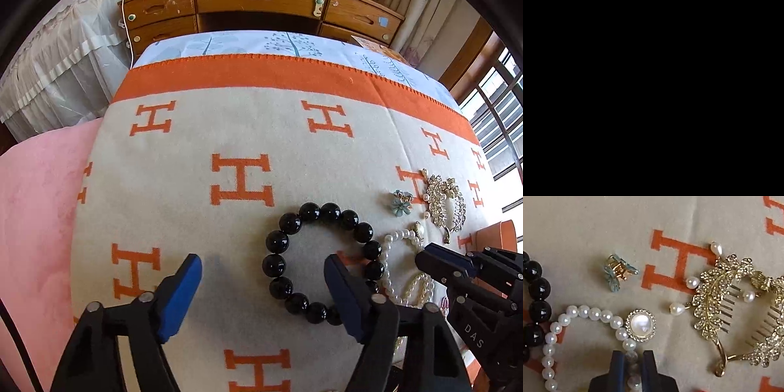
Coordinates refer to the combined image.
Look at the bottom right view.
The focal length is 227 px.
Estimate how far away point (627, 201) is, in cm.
16.3
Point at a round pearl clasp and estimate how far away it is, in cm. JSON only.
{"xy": [640, 325], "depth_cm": 13.3}
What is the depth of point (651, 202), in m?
0.161
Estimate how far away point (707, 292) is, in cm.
13.4
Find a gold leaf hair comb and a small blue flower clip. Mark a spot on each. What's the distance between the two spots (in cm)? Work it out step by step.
Gold leaf hair comb: at (749, 310), depth ≈ 13.0 cm
Small blue flower clip: at (618, 272), depth ≈ 13.4 cm
Offset in the image plane ≈ 8.6 cm
Depth offset = 13.4 - 13.0 = 0.4 cm
Total distance = √(offset in the image plane² + depth offset²) = √(8.6² + 0.4²) = 8.6 cm
